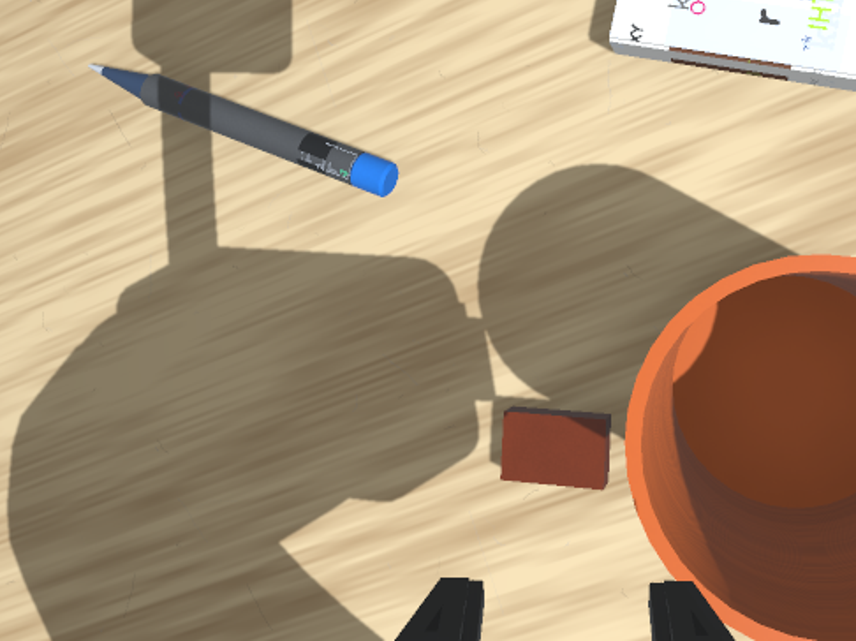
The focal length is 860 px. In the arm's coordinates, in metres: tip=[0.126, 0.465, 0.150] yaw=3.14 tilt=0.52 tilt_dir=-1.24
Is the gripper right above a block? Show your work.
Block: at (555, 448)
Where the gripper would land: (645, 439)
Offset right in the image ≈ -0.025 m
Offset up in the image ≈ -0.002 m
Image right, in the arm's axes = (cos(yaw), sin(yaw)) = (cos(3.14), sin(3.14)) = (-1.000, 0.002)
Image up, in the arm's axes = (-sin(yaw), cos(yaw)) = (-0.002, -1.000)
Move = offset right · image right + offset up · image up = -0.025 · (-1.000, 0.002) + (-0.002) · (-0.002, -1.000) = (0.025, 0.002) m
Goal = tip + move = (0.126, 0.465) + (0.025, 0.002) = (0.151, 0.467) m
Distance to move = √(0.025² + 0.002²) = 0.025 m
Lined up (within 0.02 m)? 0.025 ≥ 0.02, so no
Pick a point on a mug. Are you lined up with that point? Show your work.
Mug: at (835, 455)
Where the gripper would land: (645, 439)
Offset right in the image ≈ 0.052 m
Offset up in the image ≈ -0.002 m
Image right, in the arm's axes = (cos(yaw), sin(yaw)) = (cos(3.14), sin(3.14)) = (-1.000, 0.002)
Image up, in the arm's axes = (-sin(yaw), cos(yaw)) = (-0.002, -1.000)
Move = offset right · image right + offset up · image up = 0.052 · (-1.000, 0.002) + (-0.002) · (-0.002, -1.000) = (-0.052, 0.002) m
Goal = tip + move = (0.126, 0.465) + (-0.052, 0.002) = (0.074, 0.467) m
Distance to move = √((-0.052)² + 0.002²) = 0.052 m
Lined up (within 0.02 m)? 0.052 ≥ 0.02, so no
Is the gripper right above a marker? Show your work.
Marker: at (258, 131)
Where the gripper would land: (645, 439)
Offset right in the image ≈ -0.122 m
Offset up in the image ≈ 0.093 m
Image right, in the arm's axes = (cos(yaw), sin(yaw)) = (cos(3.14), sin(3.14)) = (-1.000, 0.002)
Image up, in the arm's axes = (-sin(yaw), cos(yaw)) = (-0.002, -1.000)
Move = offset right · image right + offset up · image up = -0.122 · (-1.000, 0.002) + 0.093 · (-0.002, -1.000) = (0.122, -0.093) m
Goal = tip + move = (0.126, 0.465) + (0.122, -0.093) = (0.248, 0.372) m
Distance to move = √(0.122² + (-0.093)²) = 0.153 m
Lined up (within 0.02 m)? 0.153 ≥ 0.02, so no
